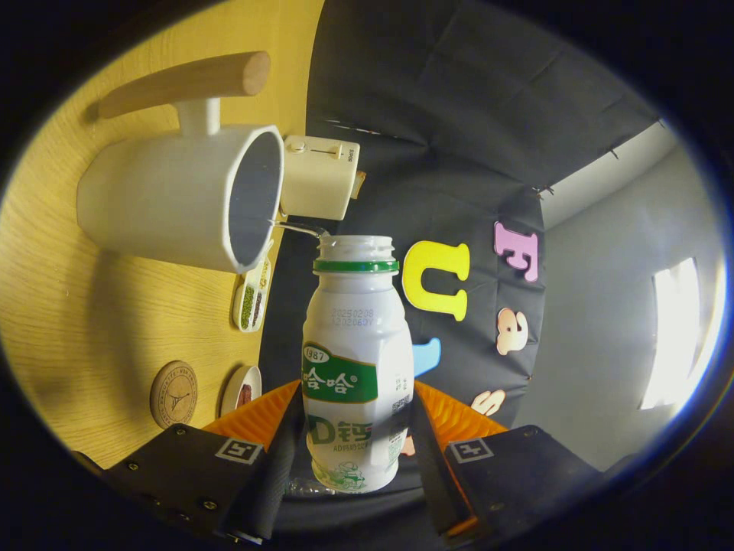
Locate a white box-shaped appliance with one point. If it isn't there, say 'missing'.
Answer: (320,176)
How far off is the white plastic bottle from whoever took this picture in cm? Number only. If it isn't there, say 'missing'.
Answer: 9.9
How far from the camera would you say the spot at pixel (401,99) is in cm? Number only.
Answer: 75.2
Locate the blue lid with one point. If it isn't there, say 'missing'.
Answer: missing
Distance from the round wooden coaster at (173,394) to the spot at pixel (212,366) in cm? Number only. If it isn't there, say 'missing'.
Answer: 14.3
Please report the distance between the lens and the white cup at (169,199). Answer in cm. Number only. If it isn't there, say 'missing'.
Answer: 8.4
